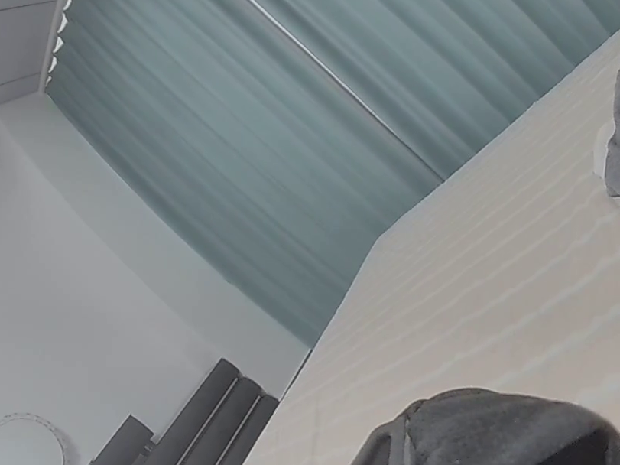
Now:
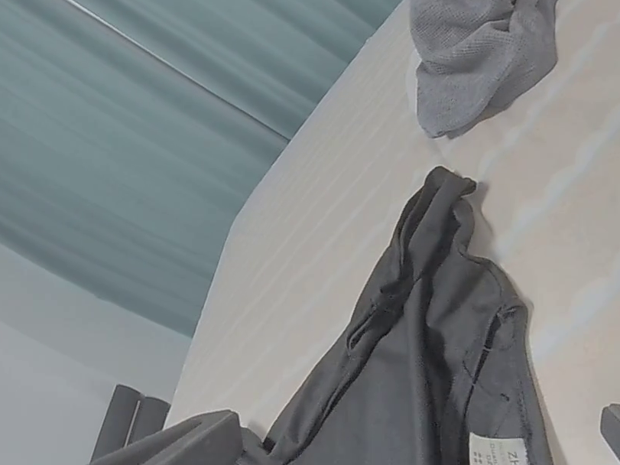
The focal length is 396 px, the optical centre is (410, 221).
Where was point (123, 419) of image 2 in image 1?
[217, 390]
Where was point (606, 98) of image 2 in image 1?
out of view
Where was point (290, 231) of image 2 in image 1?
[459, 253]
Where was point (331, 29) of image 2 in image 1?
[499, 88]
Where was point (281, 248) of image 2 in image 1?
[448, 266]
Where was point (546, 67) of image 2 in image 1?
out of view
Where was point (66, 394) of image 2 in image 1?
[172, 353]
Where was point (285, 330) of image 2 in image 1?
[457, 326]
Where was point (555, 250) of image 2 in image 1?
out of view
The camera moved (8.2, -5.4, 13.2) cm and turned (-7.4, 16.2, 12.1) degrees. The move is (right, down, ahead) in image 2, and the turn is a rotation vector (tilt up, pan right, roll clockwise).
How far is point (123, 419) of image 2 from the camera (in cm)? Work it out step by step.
In image 1: (217, 390)
Lens distortion: too large to triangulate
Depth ~ 178.9 cm
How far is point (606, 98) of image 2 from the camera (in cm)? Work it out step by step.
In image 1: out of view, so can't triangulate
Depth ~ 24.0 cm
